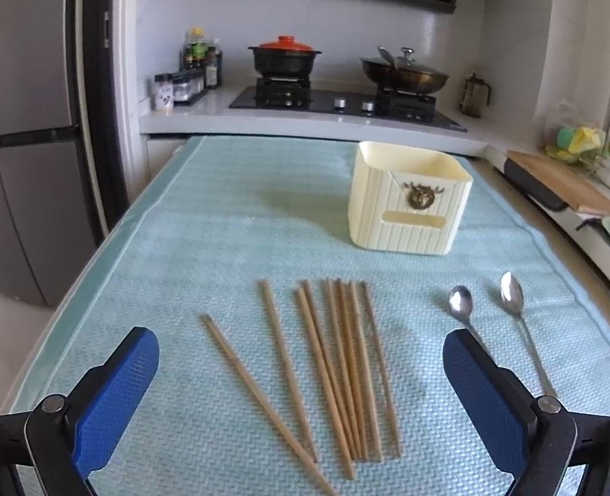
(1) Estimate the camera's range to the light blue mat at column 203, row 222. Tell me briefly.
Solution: Roughly 51.8 cm.
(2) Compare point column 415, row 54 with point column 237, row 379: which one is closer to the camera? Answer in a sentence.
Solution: Point column 237, row 379 is closest.
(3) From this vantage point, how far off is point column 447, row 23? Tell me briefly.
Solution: Roughly 115.0 cm from the viewpoint.
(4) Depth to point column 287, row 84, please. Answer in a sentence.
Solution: That's 104.3 cm.
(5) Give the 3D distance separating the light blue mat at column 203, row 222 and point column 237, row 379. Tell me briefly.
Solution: Roughly 28.9 cm.
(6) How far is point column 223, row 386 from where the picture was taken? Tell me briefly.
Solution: Maybe 29.3 cm.
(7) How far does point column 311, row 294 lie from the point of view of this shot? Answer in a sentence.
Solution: Point column 311, row 294 sits about 40.5 cm away.
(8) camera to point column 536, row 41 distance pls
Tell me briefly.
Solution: Looks like 81.2 cm.
